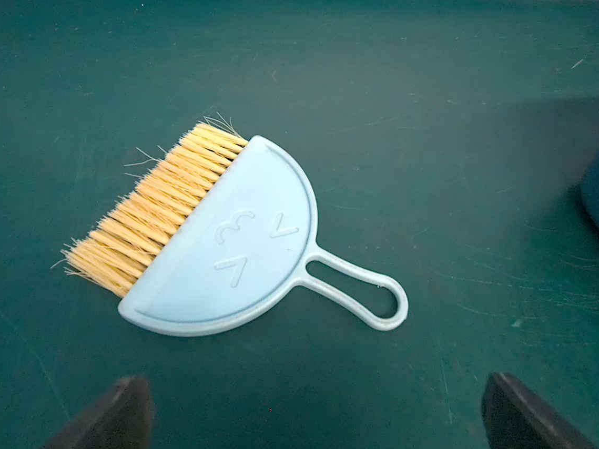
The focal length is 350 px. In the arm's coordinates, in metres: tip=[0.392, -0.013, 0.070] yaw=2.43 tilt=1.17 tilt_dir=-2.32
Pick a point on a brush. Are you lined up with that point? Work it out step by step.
Brush: pixel (201, 248)
Where the gripper would land if it went straight down: (304, 413)
Error right in the picture ≈ -0.053 m
Error up in the picture ≈ 0.063 m
Picture right, in the arm's axes = (cos(yaw), sin(yaw)) = (cos(2.43), sin(2.43)) = (-0.757, 0.653)
Picture up, in the arm's axes = (-sin(yaw), cos(yaw)) = (-0.653, -0.757)
Move = error right · picture right + error up · picture up = -0.053 · (-0.757, 0.653) + 0.063 · (-0.653, -0.757) = (-0.001, -0.082) m
New position = tip + move = (0.392, -0.013) + (-0.001, -0.082) = (0.391, -0.095) m
Length of the move = √((-0.001)² + (-0.082)²) = 0.082 m
Lined up (within 0.02 m)? 0.082 ≥ 0.02, so no
